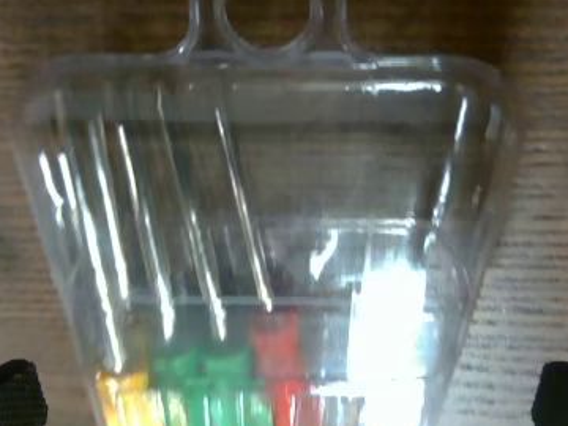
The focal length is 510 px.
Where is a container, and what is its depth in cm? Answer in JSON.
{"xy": [267, 183], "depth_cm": 9.6}
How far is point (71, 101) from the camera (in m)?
0.087
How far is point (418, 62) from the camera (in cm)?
8.5
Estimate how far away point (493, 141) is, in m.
0.092
